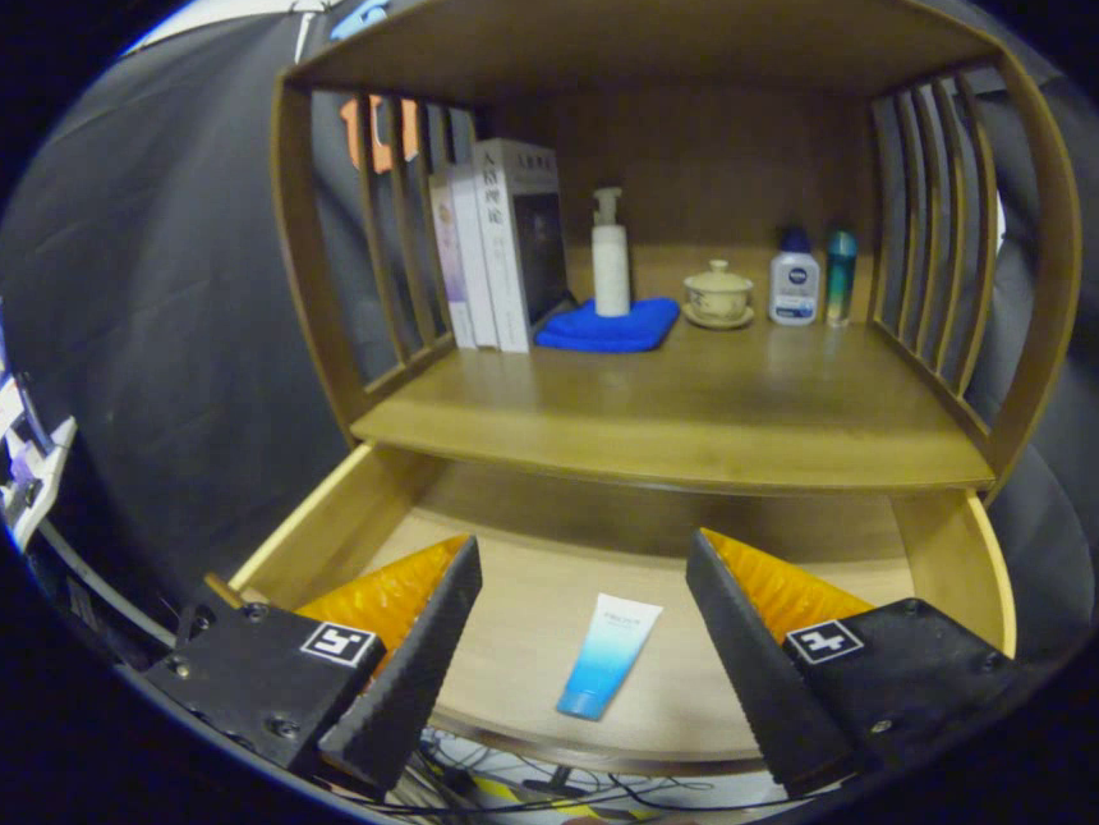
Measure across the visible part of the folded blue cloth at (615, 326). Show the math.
True span: about 15.0 cm
Opposite edges: (541, 329), (672, 324)
Span in the image = sqrt((672 - 541)^2 + (329 - 324)^2) = 131 px
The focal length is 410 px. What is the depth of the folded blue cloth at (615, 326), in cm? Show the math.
Depth = focal length * true span / span in the image = 410 * 15.0 / 131 = 46.9 cm
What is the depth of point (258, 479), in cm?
89.0
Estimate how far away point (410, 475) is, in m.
0.39
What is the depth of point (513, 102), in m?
0.44
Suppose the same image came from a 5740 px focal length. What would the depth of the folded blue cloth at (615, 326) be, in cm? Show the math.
Depth = focal length * true span / span in the image = 5740 * 15.0 / 131 = 657.3 cm
